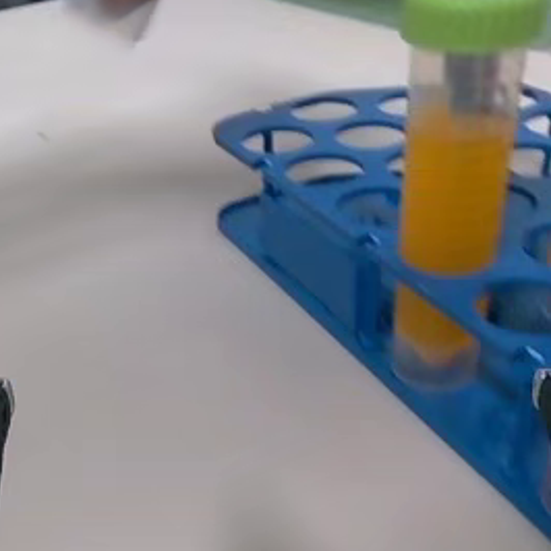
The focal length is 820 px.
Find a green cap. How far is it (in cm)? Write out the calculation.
Location: (485, 7)
Edges: (402, 9), (545, 9)
Size in the image = 545 − 402 = 143 px
Real size ≈ 3.2 cm
Depth = focal length × real size / size in the image = 820 × 3.2 / 143 = 18.3 cm
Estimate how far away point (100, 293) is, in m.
0.316
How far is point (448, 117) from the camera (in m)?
0.202
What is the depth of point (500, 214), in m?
0.222
